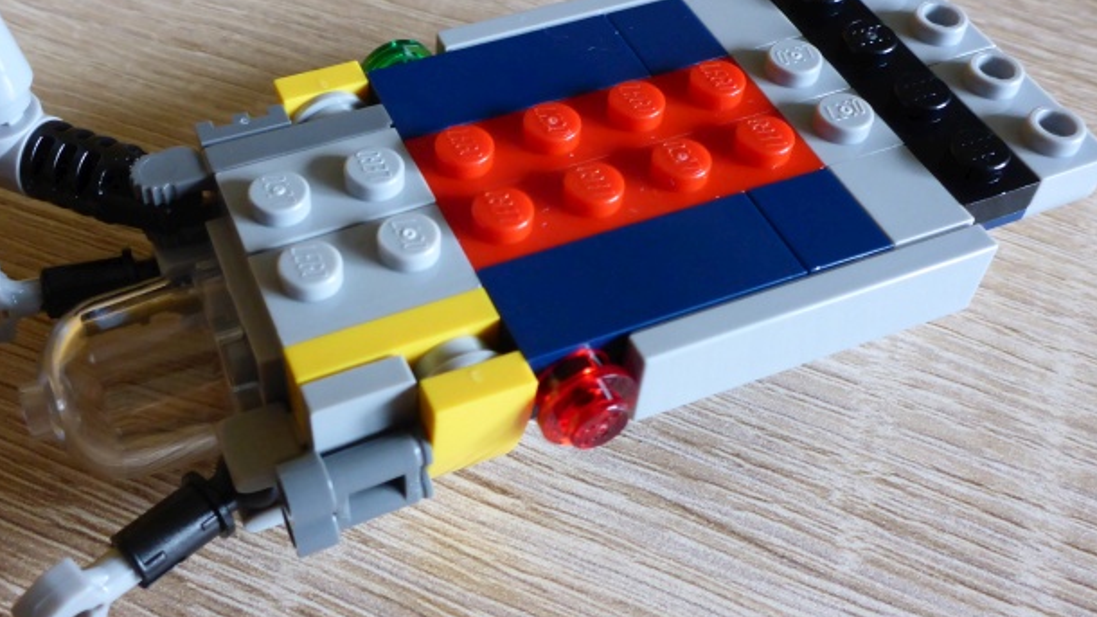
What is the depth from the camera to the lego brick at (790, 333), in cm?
9.3
